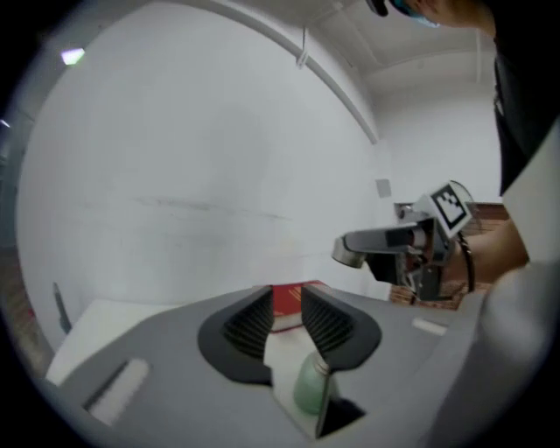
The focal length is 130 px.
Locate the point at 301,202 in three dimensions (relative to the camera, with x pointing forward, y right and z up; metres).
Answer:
(0.554, 0.087, 0.087)

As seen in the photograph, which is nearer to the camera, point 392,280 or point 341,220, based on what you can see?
point 392,280

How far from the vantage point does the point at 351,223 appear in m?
0.844

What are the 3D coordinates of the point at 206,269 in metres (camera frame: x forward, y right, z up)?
(0.342, -0.218, -0.137)

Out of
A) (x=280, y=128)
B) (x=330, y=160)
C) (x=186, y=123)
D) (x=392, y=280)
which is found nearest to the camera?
(x=392, y=280)

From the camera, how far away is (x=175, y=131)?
10.41 inches

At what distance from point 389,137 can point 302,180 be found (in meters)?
1.688

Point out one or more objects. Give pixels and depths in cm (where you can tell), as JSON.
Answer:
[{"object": "lid", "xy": [351, 253], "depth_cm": 15.8}, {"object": "bottle", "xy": [308, 384]}]

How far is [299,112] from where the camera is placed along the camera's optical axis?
1.754 feet

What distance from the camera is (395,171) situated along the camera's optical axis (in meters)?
1.154

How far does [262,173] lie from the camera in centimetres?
43.9

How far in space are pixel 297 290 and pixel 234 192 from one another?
15.16 inches

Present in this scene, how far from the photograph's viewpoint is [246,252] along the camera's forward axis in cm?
41.7

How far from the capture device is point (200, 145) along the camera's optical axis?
314 millimetres

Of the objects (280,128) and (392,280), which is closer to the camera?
(392,280)

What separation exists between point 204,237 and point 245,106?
0.473m

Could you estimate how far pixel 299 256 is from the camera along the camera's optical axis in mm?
555

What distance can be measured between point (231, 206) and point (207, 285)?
9.82 inches
